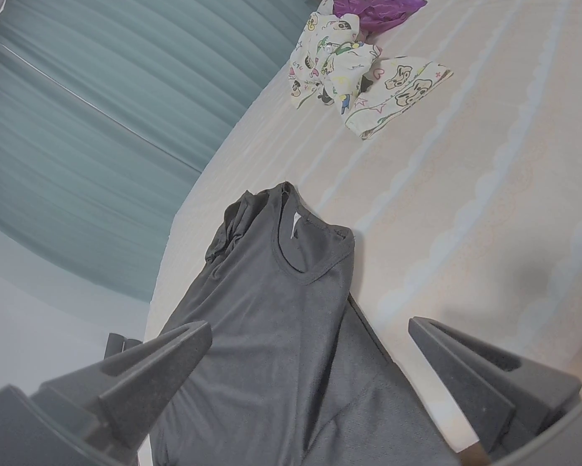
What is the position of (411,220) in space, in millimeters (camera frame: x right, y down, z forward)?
(99, -9, 162)

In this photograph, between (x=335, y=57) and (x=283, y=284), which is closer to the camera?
(x=283, y=284)

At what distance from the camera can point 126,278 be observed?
1909 millimetres

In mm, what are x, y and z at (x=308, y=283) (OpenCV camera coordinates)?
(17, 51, 217)

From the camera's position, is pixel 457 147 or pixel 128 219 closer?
pixel 457 147

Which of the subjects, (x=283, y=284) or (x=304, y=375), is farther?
(x=283, y=284)

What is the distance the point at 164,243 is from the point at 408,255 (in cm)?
212.4

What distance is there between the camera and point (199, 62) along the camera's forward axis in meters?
1.157

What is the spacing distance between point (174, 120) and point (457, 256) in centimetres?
173.4

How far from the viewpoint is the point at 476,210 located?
122 millimetres

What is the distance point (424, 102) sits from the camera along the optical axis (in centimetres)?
19.5

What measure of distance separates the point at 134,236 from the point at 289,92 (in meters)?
1.849

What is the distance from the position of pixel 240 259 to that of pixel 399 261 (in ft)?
0.802

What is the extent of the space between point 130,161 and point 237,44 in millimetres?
1159

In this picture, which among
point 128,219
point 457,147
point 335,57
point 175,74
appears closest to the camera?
point 457,147

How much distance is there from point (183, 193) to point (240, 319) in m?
1.666

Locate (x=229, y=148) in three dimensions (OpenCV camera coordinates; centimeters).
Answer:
(-29.0, -38.9, 94.3)

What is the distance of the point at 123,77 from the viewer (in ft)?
3.371

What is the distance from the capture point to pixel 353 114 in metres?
0.253

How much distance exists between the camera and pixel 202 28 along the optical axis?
102.5 cm

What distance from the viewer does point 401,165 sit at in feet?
0.630

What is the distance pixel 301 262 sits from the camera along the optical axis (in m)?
0.239

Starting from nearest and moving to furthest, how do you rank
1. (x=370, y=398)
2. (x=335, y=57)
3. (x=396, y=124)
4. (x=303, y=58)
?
1. (x=370, y=398)
2. (x=396, y=124)
3. (x=335, y=57)
4. (x=303, y=58)
